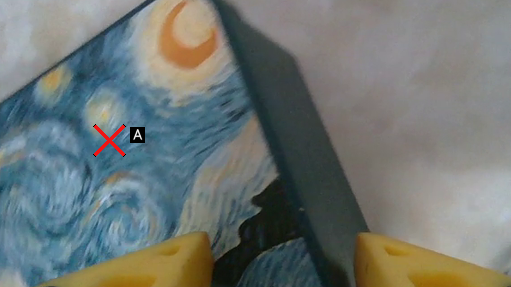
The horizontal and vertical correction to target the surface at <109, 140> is 2 inches to the left and 1 inch up.
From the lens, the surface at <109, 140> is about 4 inches away.
